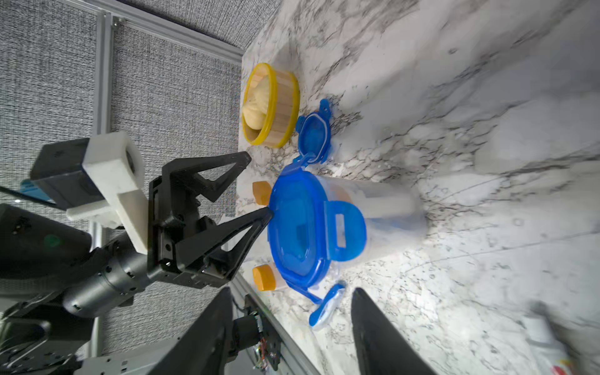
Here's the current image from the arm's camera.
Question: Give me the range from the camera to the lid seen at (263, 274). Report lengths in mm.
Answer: Approx. 281 mm

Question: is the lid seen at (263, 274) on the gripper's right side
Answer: No

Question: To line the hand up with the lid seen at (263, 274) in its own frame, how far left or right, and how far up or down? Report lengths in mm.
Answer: 40 mm left, then 141 mm down

